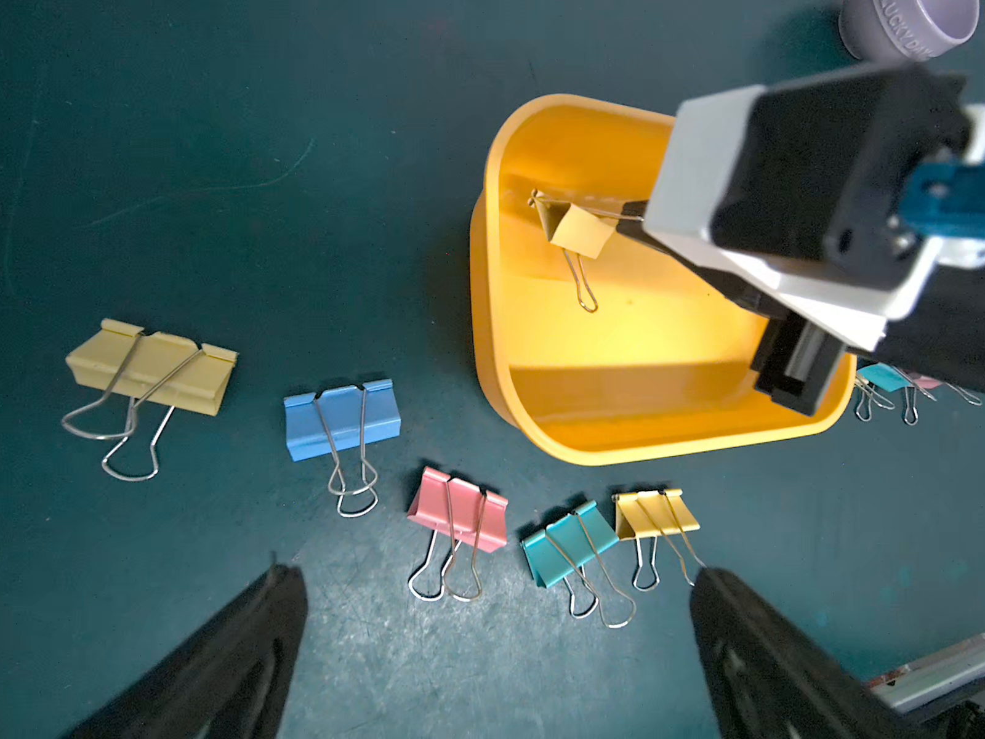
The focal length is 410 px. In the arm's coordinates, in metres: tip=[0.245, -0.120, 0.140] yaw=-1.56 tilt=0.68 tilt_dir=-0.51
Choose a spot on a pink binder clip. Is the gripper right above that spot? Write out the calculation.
Pink binder clip: pixel (462, 512)
Where the gripper would land: (405, 488)
Offset right in the image ≈ 0.028 m
Offset up in the image ≈ -0.011 m
Image right, in the arm's axes = (cos(yaw), sin(yaw)) = (cos(-1.56), sin(-1.56)) = (0.011, -1.000)
Image up, in the arm's axes = (-sin(yaw), cos(yaw)) = (1.000, 0.011)
Move = offset right * image right + offset up * image up = 0.028 * (0.011, -1.000) + (-0.011) * (1.000, 0.011) = (-0.011, -0.028) m
Goal = tip + move = (0.245, -0.120) + (-0.011, -0.028) = (0.234, -0.148) m
Distance to move = sqrt((-0.011)^2 + (-0.028)^2) = 0.030 m
Lined up (within 0.02 m)? 0.030 >= 0.02, so no
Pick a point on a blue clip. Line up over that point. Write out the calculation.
Blue clip: pixel (339, 401)
Where the gripper would land: (405, 488)
Offset right in the image ≈ -0.035 m
Offset up in the image ≈ 0.042 m
Image right, in the arm's axes = (cos(yaw), sin(yaw)) = (cos(-1.56), sin(-1.56)) = (0.011, -1.000)
Image up, in the arm's axes = (-sin(yaw), cos(yaw)) = (1.000, 0.011)
Move = offset right * image right + offset up * image up = -0.035 * (0.011, -1.000) + 0.042 * (1.000, 0.011) = (0.042, 0.035) m
Goal = tip + move = (0.245, -0.120) + (0.042, 0.035) = (0.287, -0.085) m
Distance to move = sqrt(0.042^2 + 0.035^2) = 0.055 m
Lined up already (within 0.02 m)? 0.055 >= 0.02, so no
